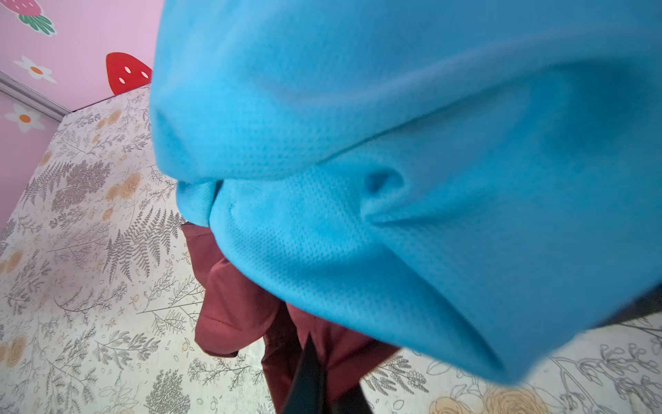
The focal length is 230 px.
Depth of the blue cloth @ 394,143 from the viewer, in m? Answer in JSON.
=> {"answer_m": 0.049}
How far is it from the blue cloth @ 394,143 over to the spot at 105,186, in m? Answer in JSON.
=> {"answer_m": 0.551}
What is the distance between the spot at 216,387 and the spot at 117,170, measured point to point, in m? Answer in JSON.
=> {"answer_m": 0.402}
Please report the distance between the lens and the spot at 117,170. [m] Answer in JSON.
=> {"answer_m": 0.418}
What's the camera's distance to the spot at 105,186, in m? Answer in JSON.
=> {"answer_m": 0.415}
